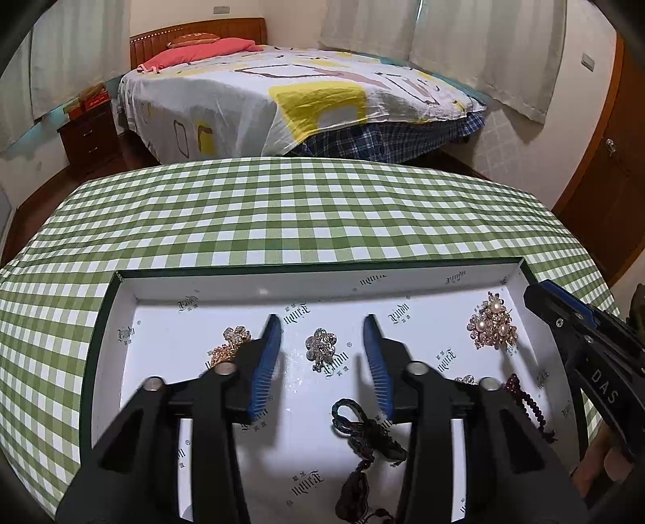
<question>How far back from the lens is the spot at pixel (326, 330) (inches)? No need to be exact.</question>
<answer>Estimated at 6in.</answer>
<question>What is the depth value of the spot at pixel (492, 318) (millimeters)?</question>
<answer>Close to 168mm.</answer>
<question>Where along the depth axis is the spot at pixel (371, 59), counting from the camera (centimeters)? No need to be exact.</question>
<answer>121cm or so.</answer>
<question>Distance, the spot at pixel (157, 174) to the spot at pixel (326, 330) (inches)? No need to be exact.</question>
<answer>13in</answer>
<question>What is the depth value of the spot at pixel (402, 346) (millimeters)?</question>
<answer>93mm from the camera.</answer>
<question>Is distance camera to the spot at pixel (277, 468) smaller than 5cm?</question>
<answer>no</answer>
